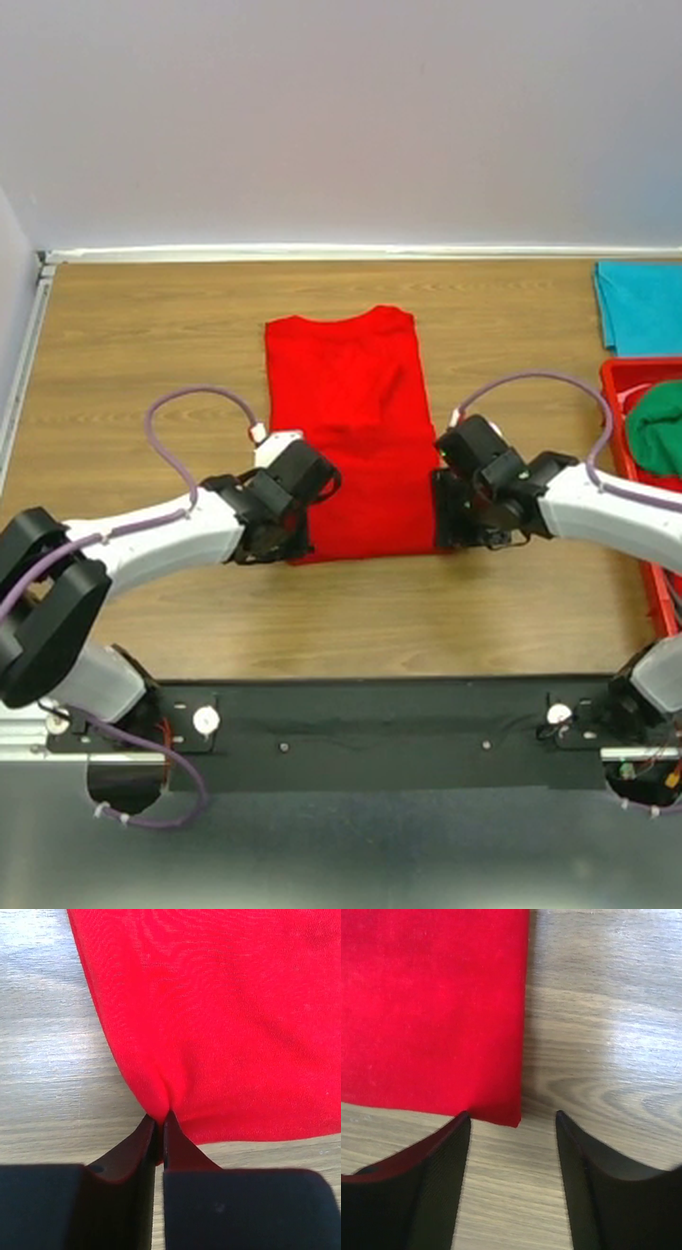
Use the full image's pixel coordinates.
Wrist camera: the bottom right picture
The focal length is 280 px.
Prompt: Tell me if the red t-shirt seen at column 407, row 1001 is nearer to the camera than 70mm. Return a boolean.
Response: False

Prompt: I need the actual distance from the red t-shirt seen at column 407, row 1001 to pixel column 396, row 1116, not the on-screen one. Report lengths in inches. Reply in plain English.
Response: Taking depth into account, the red t-shirt seen at column 407, row 1001 and pixel column 396, row 1116 are 3.2in apart.

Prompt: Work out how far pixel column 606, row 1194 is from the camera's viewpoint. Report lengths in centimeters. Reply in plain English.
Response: Pixel column 606, row 1194 is at a depth of 6.1cm.

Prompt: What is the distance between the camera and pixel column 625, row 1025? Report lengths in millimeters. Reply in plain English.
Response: The distance from the camera to pixel column 625, row 1025 is 130mm.

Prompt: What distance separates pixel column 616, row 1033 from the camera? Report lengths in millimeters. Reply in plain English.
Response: Measured from the camera, pixel column 616, row 1033 is 132mm away.

